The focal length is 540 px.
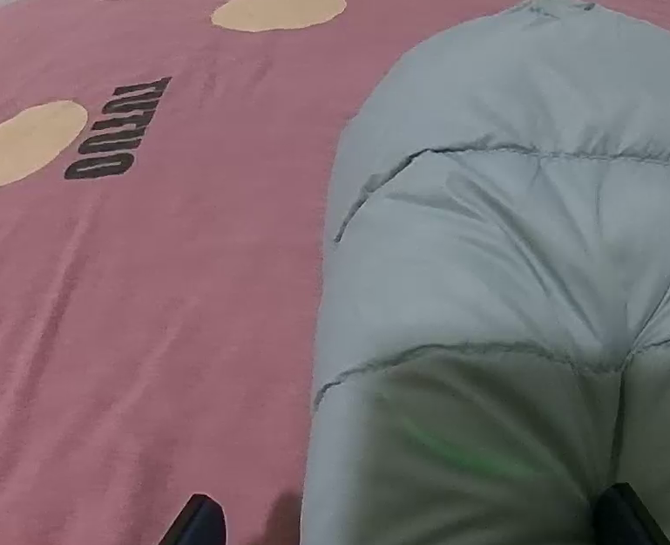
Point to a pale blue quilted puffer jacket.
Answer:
(586, 316)

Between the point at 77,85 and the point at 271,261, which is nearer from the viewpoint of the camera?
the point at 271,261

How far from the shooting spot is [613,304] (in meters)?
0.115

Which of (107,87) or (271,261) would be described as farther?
(107,87)

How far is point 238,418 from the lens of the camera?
160 millimetres

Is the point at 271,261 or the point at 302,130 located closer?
the point at 271,261

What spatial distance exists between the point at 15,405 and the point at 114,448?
5.0 cm

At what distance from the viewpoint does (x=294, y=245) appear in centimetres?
21.0

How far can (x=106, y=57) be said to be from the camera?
37.4cm

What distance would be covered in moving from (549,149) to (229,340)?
11.7cm

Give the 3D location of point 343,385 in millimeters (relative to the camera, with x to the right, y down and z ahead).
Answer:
(2, 22, 105)

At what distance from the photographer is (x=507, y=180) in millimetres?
121

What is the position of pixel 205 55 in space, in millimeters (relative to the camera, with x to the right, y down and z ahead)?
(-92, -152, 348)

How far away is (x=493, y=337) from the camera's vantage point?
105 millimetres

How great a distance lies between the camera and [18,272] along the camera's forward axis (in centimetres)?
21.6

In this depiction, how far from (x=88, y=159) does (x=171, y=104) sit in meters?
0.060

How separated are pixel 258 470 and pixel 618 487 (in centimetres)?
9.8

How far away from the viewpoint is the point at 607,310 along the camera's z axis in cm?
11.5

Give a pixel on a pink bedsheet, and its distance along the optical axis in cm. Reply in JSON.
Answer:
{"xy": [53, 316], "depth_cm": 19.6}
